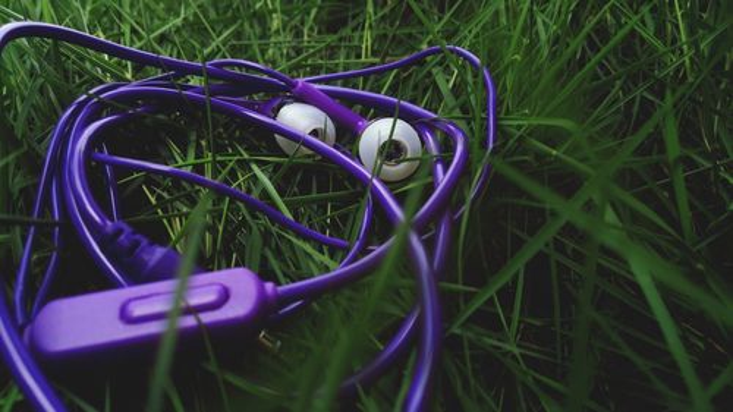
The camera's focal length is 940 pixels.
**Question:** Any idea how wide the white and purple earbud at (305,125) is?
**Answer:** 1.2 centimeters

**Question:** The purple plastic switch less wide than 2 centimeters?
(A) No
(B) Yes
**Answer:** (B)

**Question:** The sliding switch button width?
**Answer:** 0.4 centimeters

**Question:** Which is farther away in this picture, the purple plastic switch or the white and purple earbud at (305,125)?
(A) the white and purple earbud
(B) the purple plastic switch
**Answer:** (A)

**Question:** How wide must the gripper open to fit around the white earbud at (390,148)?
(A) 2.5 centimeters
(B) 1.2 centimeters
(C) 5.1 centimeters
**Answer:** (B)

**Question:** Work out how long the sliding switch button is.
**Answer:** 1.7 centimeters

